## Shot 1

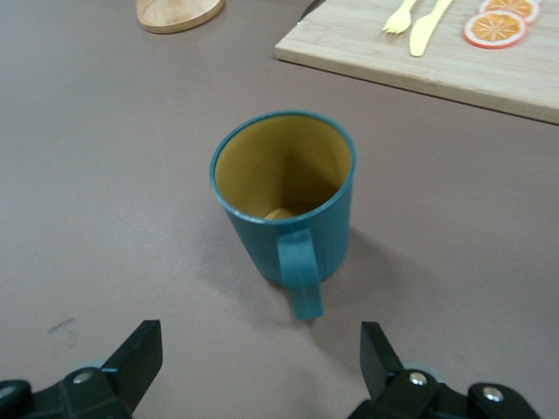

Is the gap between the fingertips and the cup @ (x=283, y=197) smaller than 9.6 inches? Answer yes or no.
yes
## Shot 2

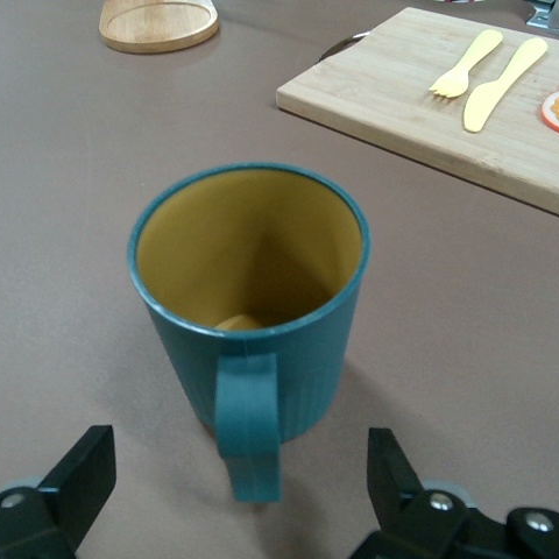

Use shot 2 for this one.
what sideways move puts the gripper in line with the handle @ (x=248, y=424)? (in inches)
0.2 inches right, approximately.
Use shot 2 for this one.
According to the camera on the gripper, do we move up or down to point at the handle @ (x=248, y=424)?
It's up.
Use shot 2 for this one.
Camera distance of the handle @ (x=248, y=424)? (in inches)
Around 5.0 inches.
